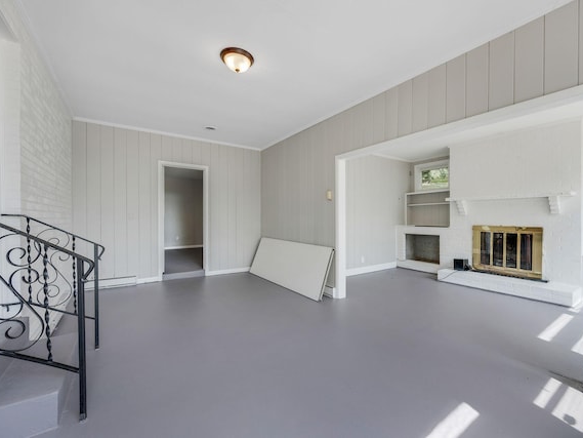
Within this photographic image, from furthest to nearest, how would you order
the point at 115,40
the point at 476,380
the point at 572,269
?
1. the point at 572,269
2. the point at 115,40
3. the point at 476,380

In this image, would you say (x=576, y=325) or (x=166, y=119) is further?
(x=166, y=119)

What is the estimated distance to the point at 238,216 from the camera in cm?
574

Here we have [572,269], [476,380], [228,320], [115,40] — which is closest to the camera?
[476,380]

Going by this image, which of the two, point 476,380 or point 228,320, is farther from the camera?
point 228,320

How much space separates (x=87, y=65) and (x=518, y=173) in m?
6.32

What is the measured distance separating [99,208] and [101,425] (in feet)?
12.6

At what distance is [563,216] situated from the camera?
3881 mm

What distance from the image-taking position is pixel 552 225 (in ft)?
13.0

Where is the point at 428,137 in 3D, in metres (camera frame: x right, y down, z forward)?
(1.50, -0.88, 2.73)

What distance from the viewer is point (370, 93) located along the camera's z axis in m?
3.29

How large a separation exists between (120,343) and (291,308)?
1.90m

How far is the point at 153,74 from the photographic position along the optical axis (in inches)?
116

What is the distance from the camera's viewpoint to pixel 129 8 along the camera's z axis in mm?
2020

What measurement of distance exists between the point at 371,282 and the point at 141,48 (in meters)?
4.65

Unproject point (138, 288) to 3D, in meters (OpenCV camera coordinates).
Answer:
(-2.57, 1.18, 4.43)

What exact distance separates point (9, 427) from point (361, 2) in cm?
345

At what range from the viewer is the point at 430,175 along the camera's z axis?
247 inches

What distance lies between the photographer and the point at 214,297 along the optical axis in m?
3.90

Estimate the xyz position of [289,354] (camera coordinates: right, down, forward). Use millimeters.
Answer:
(-12, 1212, 2301)

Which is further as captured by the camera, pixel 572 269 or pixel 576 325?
pixel 572 269

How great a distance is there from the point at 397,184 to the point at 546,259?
315 cm

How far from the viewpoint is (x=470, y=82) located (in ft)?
7.68
